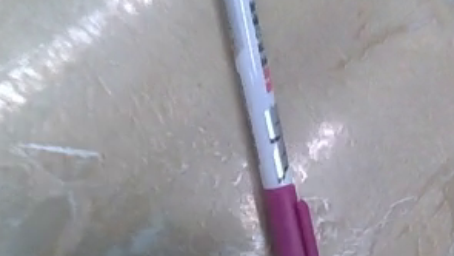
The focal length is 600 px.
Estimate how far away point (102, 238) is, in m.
0.186
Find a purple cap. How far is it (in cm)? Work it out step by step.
Location: (290, 221)
Opposite edges: (273, 249), (315, 240)
Size in pixels = √((315 - 273)² + (249 - 240)²) = 43 px
Physical size ≈ 1.5 cm
Depth = focal length · physical size / size in pixels = 600 · 1.5 / 43 = 20.9 cm
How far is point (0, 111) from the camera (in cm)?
17.4
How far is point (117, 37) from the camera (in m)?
0.186
